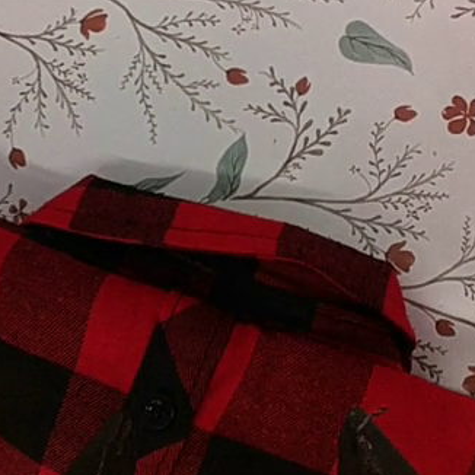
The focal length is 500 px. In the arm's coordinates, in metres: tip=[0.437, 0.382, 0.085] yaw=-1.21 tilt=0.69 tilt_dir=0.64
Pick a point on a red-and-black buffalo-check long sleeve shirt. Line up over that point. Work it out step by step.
Red-and-black buffalo-check long sleeve shirt: pixel (232, 330)
Spot straight below the gripper: (275, 383)
Gap right in the image ≈ -0.014 m
Gap up in the image ≈ 0.017 m
Image right, in the arm's axes = (cos(yaw), sin(yaw)) = (cos(-1.21), sin(-1.21)) = (0.353, -0.936)
Image up, in the arm's axes = (-sin(yaw), cos(yaw)) = (0.936, 0.353)
Move = gap right · image right + gap up · image up = -0.014 · (0.353, -0.936) + 0.017 · (0.936, 0.353) = (0.011, 0.019) m
Target = tip + move = (0.437, 0.382) + (0.011, 0.019) = (0.448, 0.401) m
Distance to move = √(0.011² + 0.019²) = 0.022 m
Lined up to begin with (within 0.02 m)? 0.022 ≥ 0.02, so no
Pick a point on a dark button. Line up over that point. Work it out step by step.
Dark button: pixel (158, 414)
Spot straight below the gripper: (275, 383)
Gap right in the image ≈ -0.037 m
Gap up in the image ≈ -0.010 m
Image right, in the arm's axes = (cos(yaw), sin(yaw)) = (cos(-1.21), sin(-1.21)) = (0.353, -0.936)
Image up, in the arm's axes = (-sin(yaw), cos(yaw)) = (0.936, 0.353)
Move = gap right · image right + gap up · image up = -0.037 · (0.353, -0.936) + (-0.010) · (0.936, 0.353) = (-0.022, 0.031) m
Target = tip + move = (0.437, 0.382) + (-0.022, 0.031) = (0.415, 0.413) m
Distance to move = √((-0.022)² + 0.031²) = 0.038 m
Lined up to begin with (within 0.02 m)? 0.038 ≥ 0.02, so no
